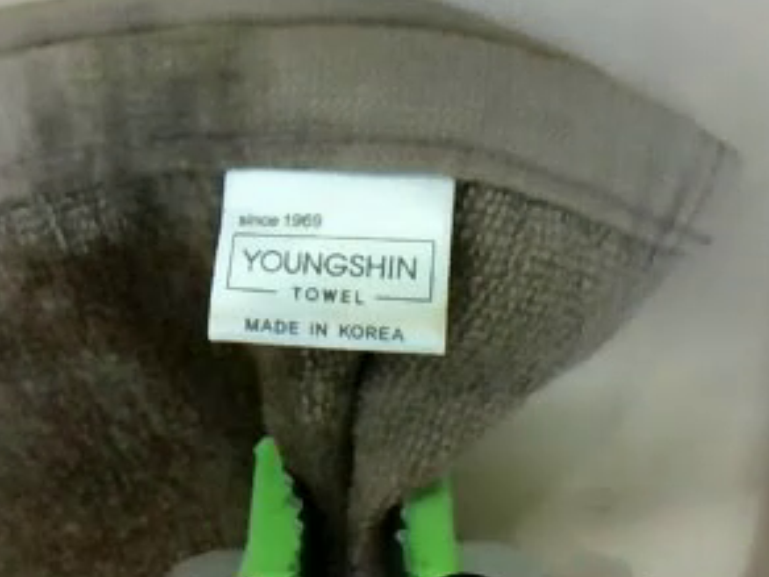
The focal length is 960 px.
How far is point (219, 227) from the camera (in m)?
0.135
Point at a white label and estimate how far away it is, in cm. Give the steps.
Position in the image: (330, 259)
Endpoints: (217, 255), (449, 266)
Span in the image = sqrt((449 - 217)**2 + (266 - 255)**2) = 232 px
Physical span ~ 3.1 cm
Depth = focal length * physical span / span in the image = 960 * 3.1 / 232 = 12.8 cm
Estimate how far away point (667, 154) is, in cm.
14.0
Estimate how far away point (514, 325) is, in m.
0.134
